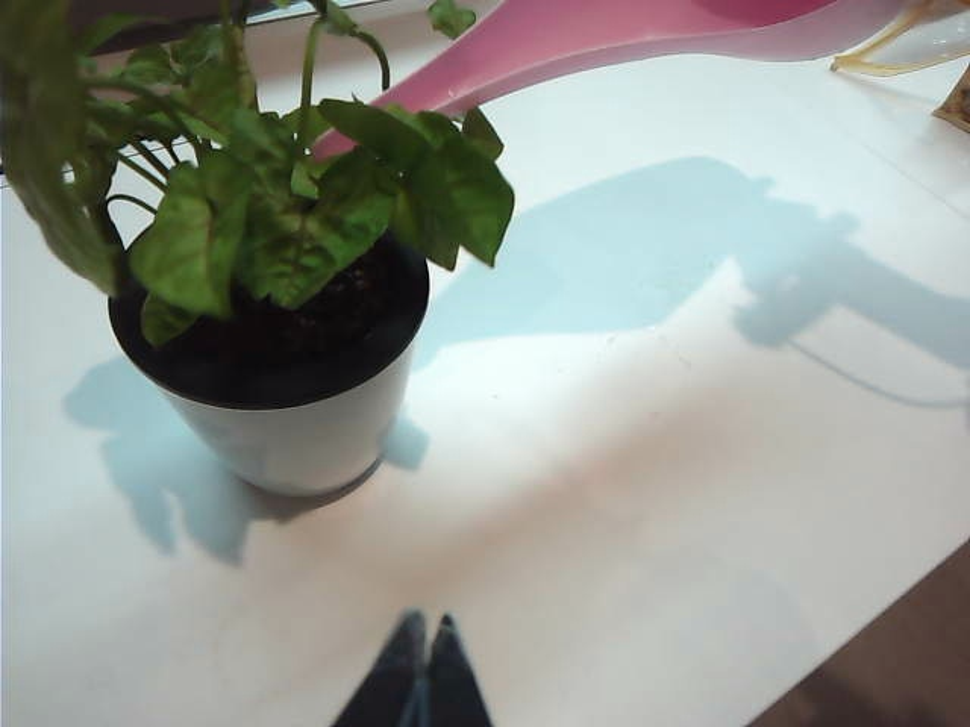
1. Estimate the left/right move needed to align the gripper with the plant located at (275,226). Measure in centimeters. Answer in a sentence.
Measured left/right from the fingertips, the plant located at (275,226) sits 6 centimeters to the left.
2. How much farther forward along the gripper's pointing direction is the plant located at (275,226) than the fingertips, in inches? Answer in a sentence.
The plant located at (275,226) lies ahead of the gripper tips, along the gripper axis, by 6 inches.
